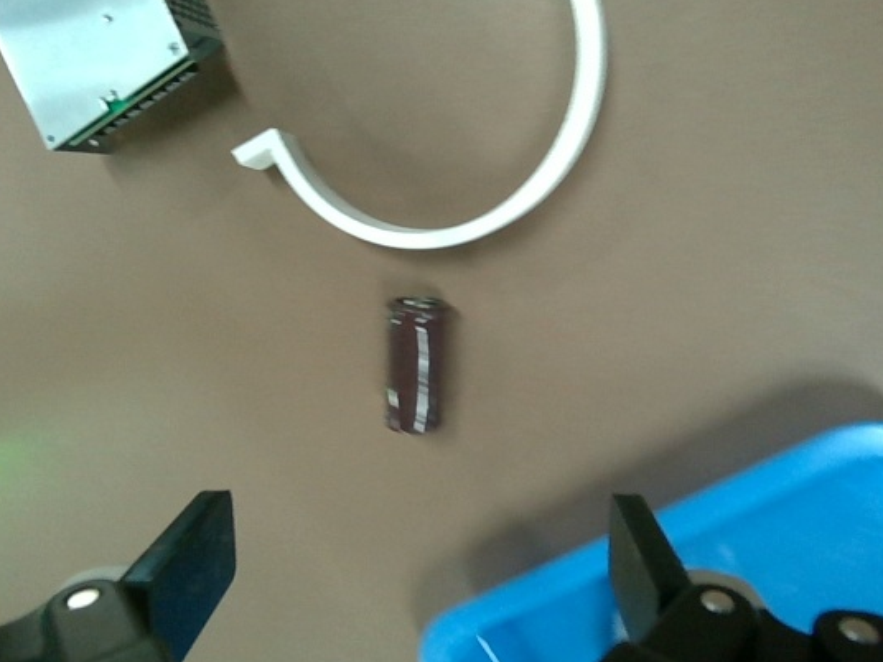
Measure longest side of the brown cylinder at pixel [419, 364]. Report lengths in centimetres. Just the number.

6.5

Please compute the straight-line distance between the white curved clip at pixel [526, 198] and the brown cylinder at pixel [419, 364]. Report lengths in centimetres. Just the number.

9.3

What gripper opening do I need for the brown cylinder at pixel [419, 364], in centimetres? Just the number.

2.8

